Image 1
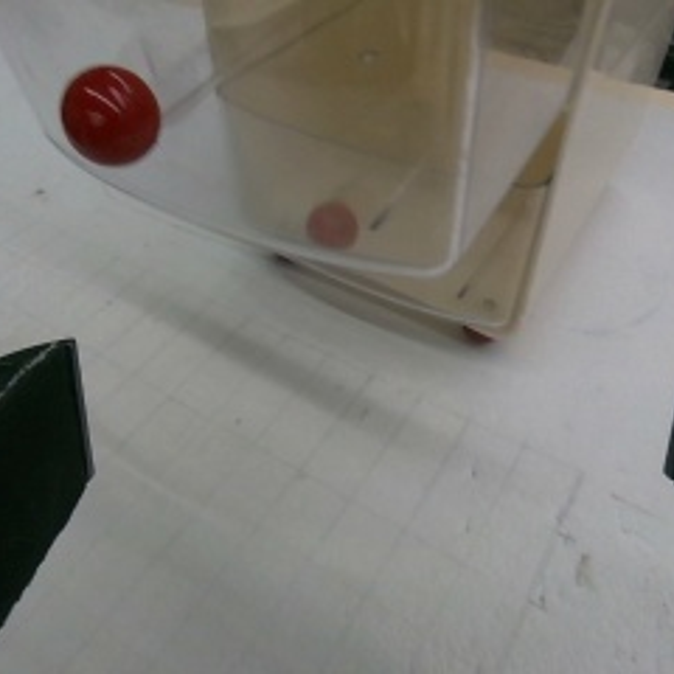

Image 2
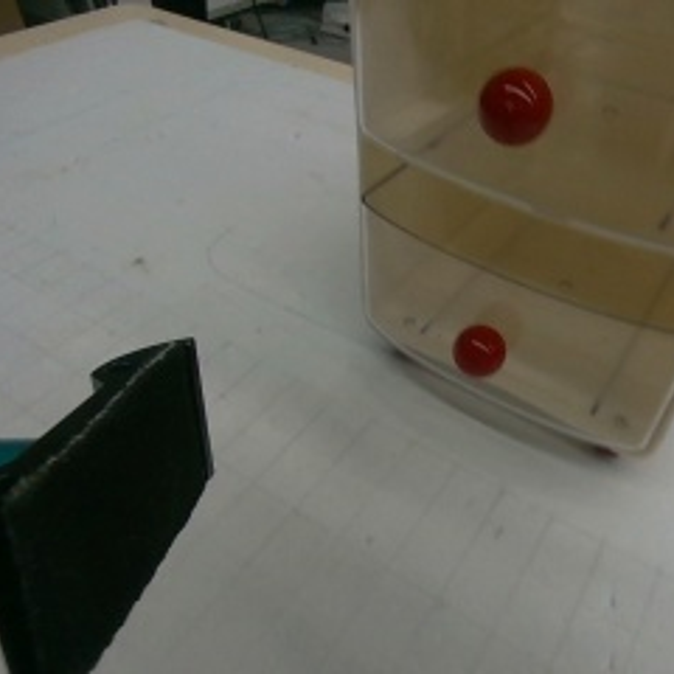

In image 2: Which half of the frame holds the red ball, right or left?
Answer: Right
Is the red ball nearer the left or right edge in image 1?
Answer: Left
